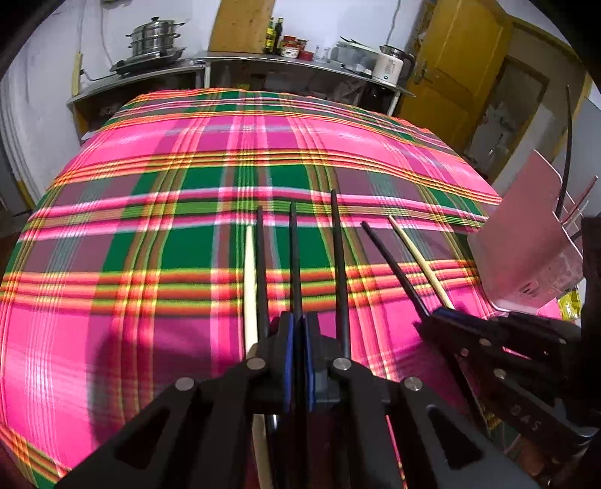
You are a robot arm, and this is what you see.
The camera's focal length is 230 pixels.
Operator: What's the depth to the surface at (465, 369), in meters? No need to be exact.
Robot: 0.12
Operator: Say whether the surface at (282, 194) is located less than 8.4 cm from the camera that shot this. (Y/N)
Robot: N
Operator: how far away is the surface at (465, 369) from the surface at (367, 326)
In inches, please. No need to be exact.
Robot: 4
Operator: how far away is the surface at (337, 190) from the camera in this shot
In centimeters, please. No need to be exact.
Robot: 20
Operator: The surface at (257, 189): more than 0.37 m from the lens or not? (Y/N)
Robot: N
